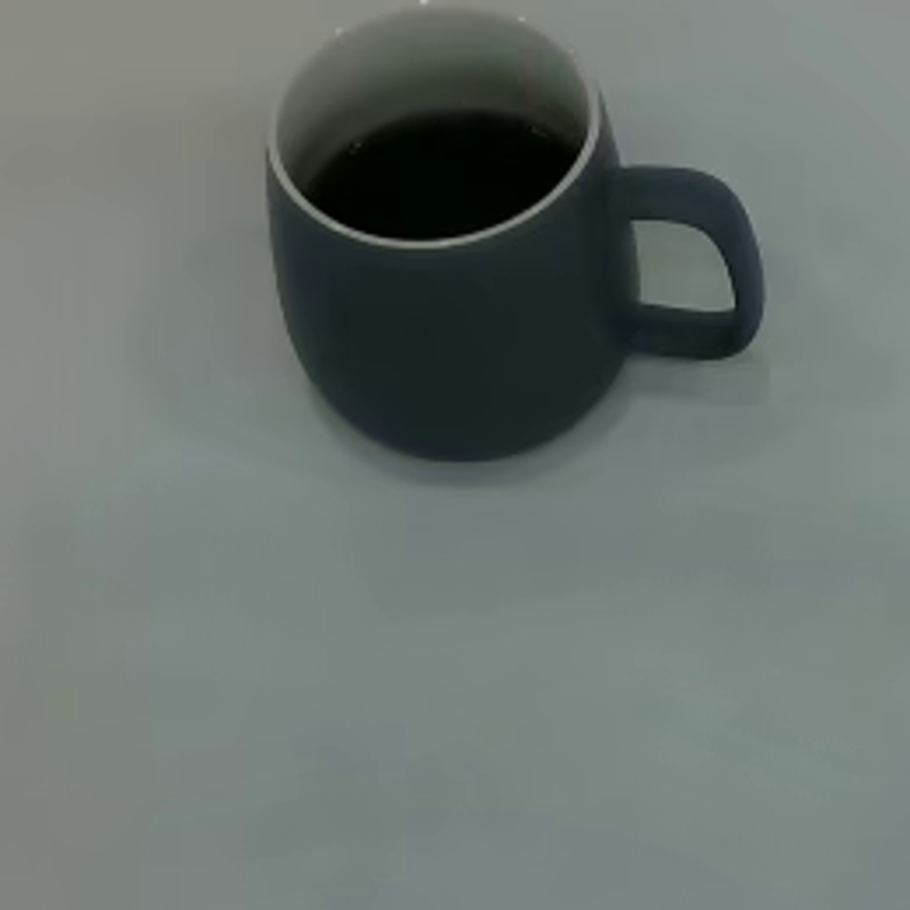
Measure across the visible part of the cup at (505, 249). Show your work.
True size ≈ 10.6 cm
Opposite edges: (395, 15), (583, 414)
Size in the image = √((583 − 395)² + (414 − 15)²) = 441 px
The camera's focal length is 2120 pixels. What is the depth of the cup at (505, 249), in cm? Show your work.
Depth = focal length × true size ÷ size in the image = 2120 × 10.6 ÷ 441 = 51.0 cm
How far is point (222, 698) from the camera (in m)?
0.48
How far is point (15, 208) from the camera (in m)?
0.54
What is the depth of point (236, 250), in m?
0.54
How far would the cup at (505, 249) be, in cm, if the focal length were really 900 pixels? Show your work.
Depth = focal length × true size ÷ size in the image = 900 × 10.6 ÷ 441 = 21.6 cm
